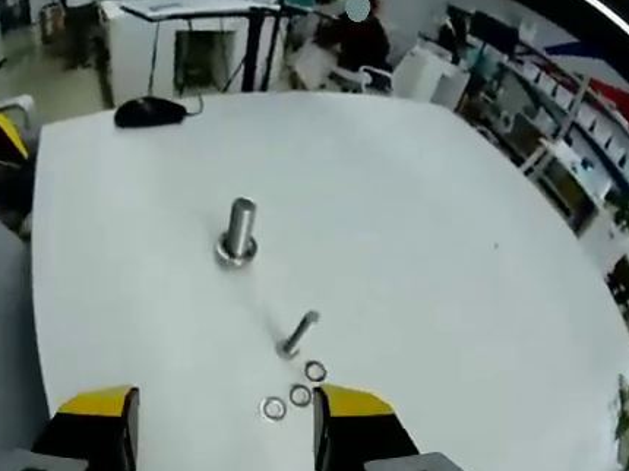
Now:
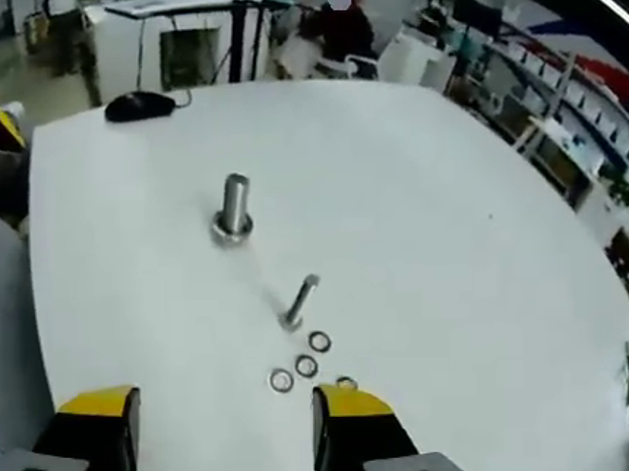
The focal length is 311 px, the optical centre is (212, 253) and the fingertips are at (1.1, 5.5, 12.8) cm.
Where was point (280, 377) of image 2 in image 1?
[273, 405]
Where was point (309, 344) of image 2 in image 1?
[305, 373]
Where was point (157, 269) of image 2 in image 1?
[158, 288]
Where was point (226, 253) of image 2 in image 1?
[228, 276]
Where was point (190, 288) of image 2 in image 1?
[190, 310]
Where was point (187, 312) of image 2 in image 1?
[186, 334]
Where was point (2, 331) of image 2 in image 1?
[0, 334]
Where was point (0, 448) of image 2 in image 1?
out of view
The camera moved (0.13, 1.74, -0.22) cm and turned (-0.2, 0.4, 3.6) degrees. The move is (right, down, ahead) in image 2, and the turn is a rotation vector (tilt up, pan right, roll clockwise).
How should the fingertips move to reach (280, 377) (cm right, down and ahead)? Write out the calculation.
In image 1: (273, 405)
Lens distortion: too large to triangulate
Depth: about 20.5 cm
Right of the camera: about 4.8 cm
Down from the camera: about 8.8 cm
From the fingertips = (right, down, depth) - fingertips = (4.8, 8.8, 20.5) - (1.1, 5.5, 12.8) = (3.7, 3.3, 7.7) cm
Is that point where the fingertips would close? no
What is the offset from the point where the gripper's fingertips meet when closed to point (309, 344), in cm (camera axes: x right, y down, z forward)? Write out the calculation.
In image 1: (305, 373)
Lens distortion: too large to triangulate
Depth: about 22.1 cm
Right of the camera: about 7.3 cm
Down from the camera: about 6.9 cm
From the fingertips = (right, down, depth) - fingertips = (7.3, 6.9, 22.1) - (1.1, 5.5, 12.8) = (6.2, 1.4, 9.3) cm
Is that point where the fingertips would close? no
